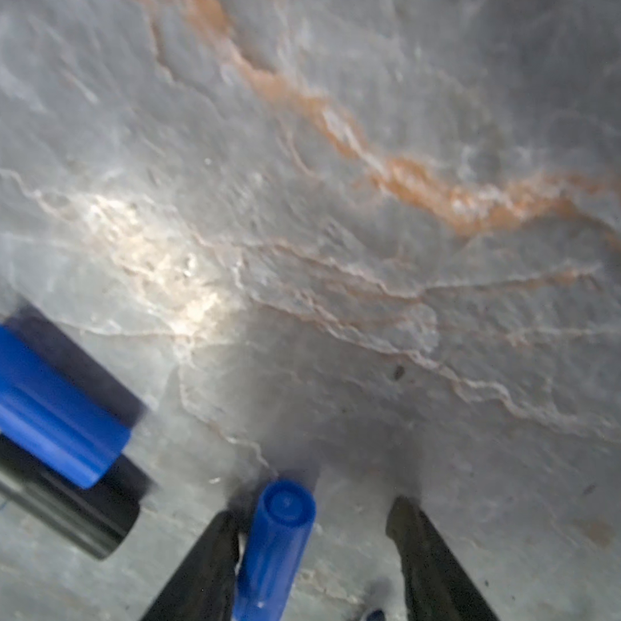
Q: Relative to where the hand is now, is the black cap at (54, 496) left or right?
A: Left
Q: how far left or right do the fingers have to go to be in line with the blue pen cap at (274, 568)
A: 0.9 cm to the left
